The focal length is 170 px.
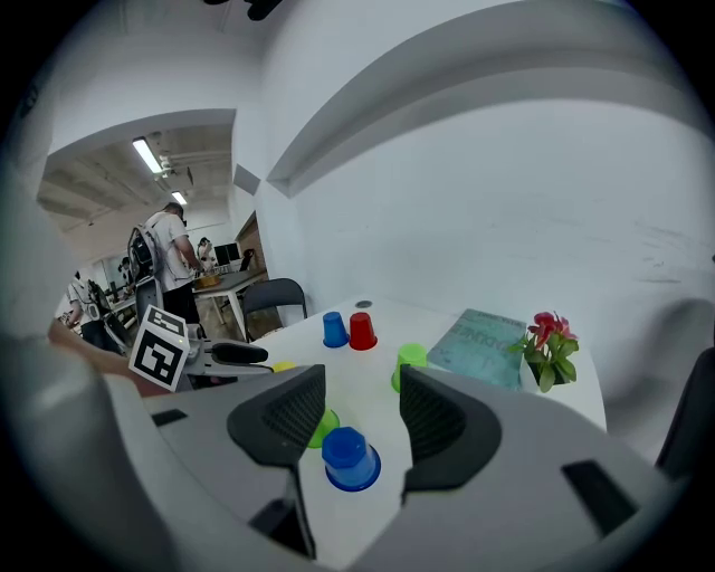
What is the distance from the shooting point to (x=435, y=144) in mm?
365

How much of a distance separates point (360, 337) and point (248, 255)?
3.320m

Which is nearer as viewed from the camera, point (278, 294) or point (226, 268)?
point (278, 294)

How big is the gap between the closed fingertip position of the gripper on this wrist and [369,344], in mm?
310

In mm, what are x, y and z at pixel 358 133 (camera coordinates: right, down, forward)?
(-17, -574, 521)

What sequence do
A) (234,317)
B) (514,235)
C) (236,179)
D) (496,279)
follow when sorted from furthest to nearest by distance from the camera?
(234,317) → (236,179) → (496,279) → (514,235)

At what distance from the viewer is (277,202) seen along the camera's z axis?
1.061 meters

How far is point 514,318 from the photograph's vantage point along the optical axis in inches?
13.82

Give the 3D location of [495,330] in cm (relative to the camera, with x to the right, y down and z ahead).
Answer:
(31.3, 10.9, 33.2)

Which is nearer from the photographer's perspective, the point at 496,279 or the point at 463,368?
the point at 463,368

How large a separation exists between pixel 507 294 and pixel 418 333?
25.7 centimetres

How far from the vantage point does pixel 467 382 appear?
0.073 meters

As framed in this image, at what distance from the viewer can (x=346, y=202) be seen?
2.259 ft

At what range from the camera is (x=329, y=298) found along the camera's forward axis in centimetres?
106.5

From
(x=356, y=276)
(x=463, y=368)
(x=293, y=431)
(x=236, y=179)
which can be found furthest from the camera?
(x=236, y=179)

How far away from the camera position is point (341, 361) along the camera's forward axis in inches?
14.56

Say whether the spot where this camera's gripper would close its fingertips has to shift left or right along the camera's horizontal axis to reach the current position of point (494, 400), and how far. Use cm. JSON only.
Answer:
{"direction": "right", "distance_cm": 6.5}

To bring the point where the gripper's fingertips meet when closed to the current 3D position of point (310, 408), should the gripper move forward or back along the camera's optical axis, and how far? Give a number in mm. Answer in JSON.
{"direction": "back", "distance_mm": 22}

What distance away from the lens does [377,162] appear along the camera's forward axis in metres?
0.517

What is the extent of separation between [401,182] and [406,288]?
359mm

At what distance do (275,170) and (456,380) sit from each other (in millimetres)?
1205

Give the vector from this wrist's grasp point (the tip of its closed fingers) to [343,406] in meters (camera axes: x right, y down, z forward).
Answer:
(-0.027, 0.163, 0.153)

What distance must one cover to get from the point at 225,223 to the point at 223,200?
699mm

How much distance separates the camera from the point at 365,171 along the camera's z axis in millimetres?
562

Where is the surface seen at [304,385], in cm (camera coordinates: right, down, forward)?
(-3.1, 5.5, 8.0)

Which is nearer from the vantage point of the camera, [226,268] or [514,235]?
[514,235]

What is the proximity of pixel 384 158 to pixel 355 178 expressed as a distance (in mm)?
155
